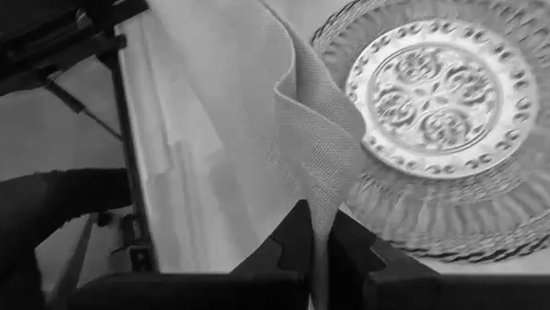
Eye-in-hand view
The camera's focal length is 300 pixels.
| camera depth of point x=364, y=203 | 35cm |
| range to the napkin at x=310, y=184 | 7cm |
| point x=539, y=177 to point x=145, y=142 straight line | 50cm |
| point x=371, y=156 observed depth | 36cm |
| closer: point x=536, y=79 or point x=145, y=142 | point x=536, y=79 |
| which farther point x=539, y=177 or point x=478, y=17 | point x=478, y=17 |
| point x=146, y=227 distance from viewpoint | 40cm |
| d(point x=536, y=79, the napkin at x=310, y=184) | 41cm |
